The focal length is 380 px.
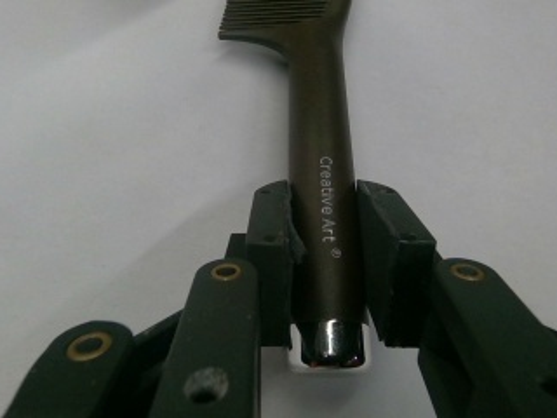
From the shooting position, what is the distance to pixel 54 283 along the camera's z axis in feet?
0.34

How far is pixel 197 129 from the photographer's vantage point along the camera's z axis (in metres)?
0.13

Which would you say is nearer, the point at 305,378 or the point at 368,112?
the point at 305,378

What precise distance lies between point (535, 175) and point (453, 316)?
10.4 centimetres

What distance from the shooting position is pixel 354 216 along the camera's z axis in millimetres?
92

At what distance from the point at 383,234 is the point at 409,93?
0.09 metres

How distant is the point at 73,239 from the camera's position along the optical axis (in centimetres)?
11.1

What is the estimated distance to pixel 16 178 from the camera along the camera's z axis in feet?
0.38

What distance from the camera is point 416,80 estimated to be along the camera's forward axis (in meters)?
0.15

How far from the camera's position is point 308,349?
0.08 metres

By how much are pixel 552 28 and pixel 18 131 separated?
0.23m

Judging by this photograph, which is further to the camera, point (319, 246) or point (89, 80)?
point (89, 80)

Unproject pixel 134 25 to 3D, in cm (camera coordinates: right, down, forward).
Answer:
(-5.6, -7.1, 14.7)

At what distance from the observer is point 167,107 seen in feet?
0.44

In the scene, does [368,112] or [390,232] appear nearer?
[390,232]

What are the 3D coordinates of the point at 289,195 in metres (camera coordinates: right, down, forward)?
(0.003, -0.003, 0.096)

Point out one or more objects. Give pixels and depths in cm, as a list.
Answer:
- comb (324, 175): 9.4 cm

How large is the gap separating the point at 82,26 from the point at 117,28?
0.01 meters
